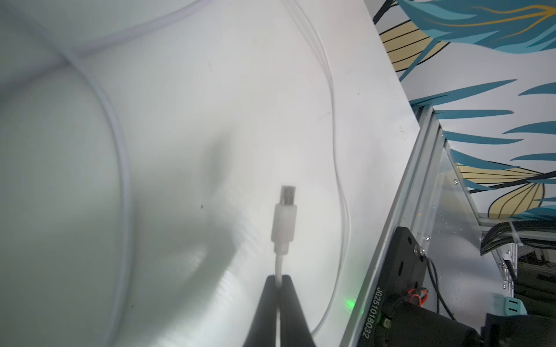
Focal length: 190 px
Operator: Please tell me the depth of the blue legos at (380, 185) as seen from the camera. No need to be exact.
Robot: I can't see the blue legos here.
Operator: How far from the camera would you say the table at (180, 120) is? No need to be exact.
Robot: Looking through the camera, the table at (180, 120) is about 11 centimeters away.
